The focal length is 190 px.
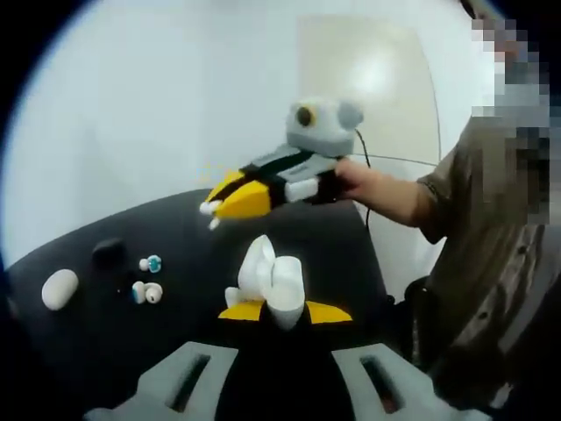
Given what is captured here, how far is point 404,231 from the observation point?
66.6 cm

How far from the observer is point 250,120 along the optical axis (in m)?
0.70

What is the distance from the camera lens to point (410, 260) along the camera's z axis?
694 mm

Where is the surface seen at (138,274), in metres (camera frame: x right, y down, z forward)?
(-0.156, 0.062, 0.145)

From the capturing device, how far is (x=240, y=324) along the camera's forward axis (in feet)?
0.25

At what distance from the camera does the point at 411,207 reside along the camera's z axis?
0.887 ft

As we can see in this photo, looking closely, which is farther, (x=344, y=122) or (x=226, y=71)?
(x=226, y=71)

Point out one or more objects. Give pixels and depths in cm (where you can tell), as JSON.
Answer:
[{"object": "black case", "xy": [109, 253]}, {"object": "open white case", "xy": [273, 279], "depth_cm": 10.7}, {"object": "black table", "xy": [333, 230], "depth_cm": 28.1}, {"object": "closed white case", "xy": [60, 288]}]

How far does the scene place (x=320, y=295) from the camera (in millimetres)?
139

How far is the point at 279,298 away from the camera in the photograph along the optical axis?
9.3 cm

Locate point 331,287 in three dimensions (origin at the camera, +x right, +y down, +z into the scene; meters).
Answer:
(0.040, 0.060, 0.148)

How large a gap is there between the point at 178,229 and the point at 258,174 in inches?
7.53

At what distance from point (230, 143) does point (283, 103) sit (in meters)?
0.28

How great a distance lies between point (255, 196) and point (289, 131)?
10.2cm

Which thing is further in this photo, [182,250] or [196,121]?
[196,121]

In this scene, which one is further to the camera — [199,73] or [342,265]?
[199,73]

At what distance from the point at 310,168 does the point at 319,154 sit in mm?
30

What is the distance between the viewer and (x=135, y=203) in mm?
503
